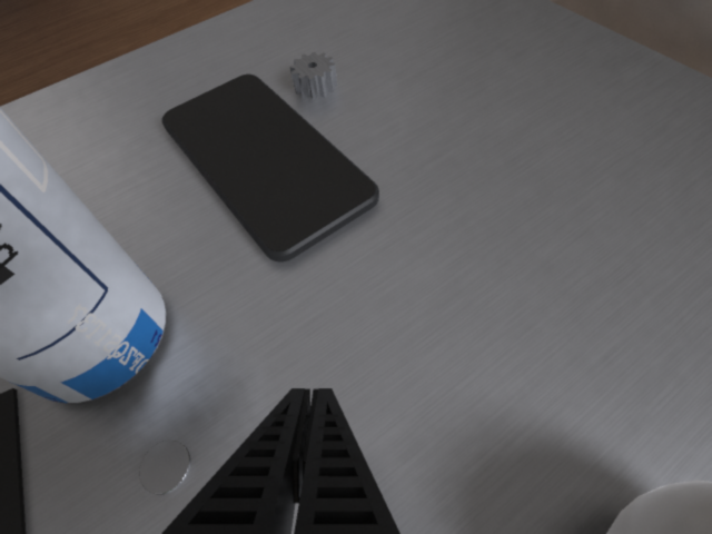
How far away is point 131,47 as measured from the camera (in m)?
2.05

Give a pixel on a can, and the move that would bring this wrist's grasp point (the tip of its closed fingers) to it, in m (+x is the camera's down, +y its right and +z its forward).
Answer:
(66, 287), offset (-0.034, -0.083, 0.019)

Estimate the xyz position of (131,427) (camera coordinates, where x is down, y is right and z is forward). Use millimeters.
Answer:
(67, -94, 191)

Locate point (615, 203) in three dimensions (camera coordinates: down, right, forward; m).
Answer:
(-0.033, 0.136, 0.237)

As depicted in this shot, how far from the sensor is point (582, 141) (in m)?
0.26

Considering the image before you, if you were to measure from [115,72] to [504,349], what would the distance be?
330 millimetres

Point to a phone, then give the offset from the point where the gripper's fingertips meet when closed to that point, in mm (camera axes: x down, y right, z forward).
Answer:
(269, 166), offset (-97, -36, 127)

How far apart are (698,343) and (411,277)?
4.93 inches

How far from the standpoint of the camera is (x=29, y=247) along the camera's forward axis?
5.28 inches

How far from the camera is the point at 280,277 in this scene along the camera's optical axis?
8.91 inches

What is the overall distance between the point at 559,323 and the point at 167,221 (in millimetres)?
207

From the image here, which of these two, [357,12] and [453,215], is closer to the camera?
[453,215]

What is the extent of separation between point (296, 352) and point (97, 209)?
15.1 cm

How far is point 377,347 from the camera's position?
0.664ft

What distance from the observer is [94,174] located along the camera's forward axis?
0.906ft

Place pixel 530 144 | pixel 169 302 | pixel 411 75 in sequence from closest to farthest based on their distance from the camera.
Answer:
pixel 169 302, pixel 530 144, pixel 411 75

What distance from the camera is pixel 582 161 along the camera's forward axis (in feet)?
0.83

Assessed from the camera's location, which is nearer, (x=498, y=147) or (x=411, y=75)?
(x=498, y=147)

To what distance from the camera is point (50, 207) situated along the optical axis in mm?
140
